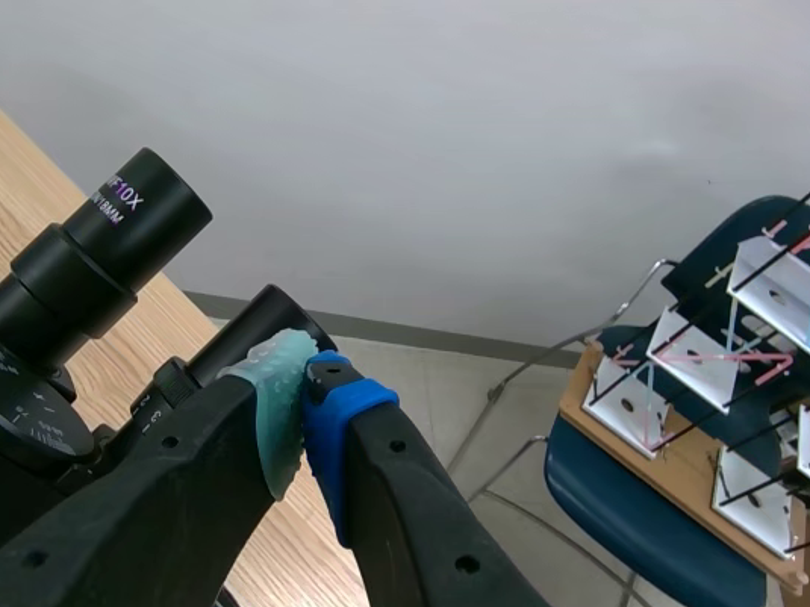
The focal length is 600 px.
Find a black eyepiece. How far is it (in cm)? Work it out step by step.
Position in the image: (77, 276)
Edge pixels: (7, 347), (178, 177)
Apparent size = sqrt((178 - 7)^2 + (347 - 177)^2) = 241 px
Physical size ≈ 7.7 cm
Depth = focal length * physical size / apparent size = 600 * 7.7 / 241 = 19.2 cm
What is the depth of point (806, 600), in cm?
159.9
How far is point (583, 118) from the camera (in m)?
1.061
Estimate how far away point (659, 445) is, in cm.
107.5
